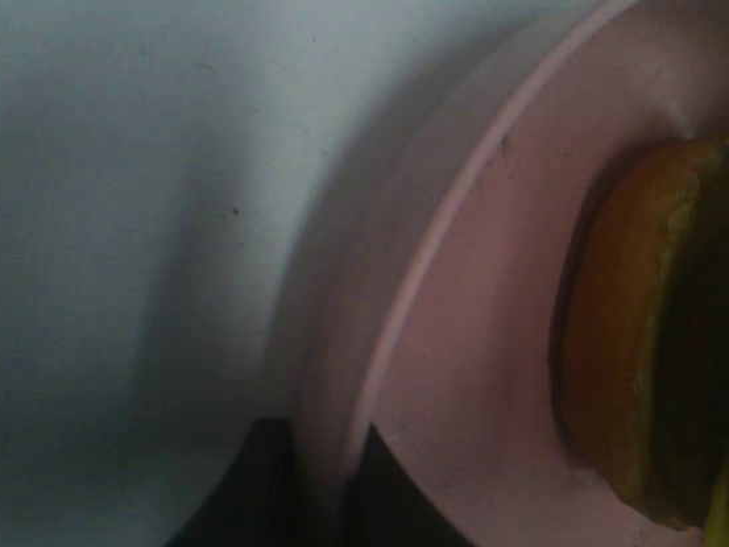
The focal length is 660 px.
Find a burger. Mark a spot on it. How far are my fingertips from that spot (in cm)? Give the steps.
Where the fingertips would meet: pixel (308, 461), depth ≈ 12.0 cm
Burger: pixel (638, 355), depth ≈ 13.8 cm
Ahead = object depth − fingertip depth = 13.8 − 12.0 = 1.8 cm
Right of the fingertips ≈ 6.9 cm
Down from the fingertips ≈ -1.8 cm
Total distance = √(ahead² + right² + down²) = √(1.8² + 6.9² + (-1.8)²) = 7.4 cm
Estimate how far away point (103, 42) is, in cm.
11.5
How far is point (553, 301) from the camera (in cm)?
15.4
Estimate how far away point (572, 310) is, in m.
0.154
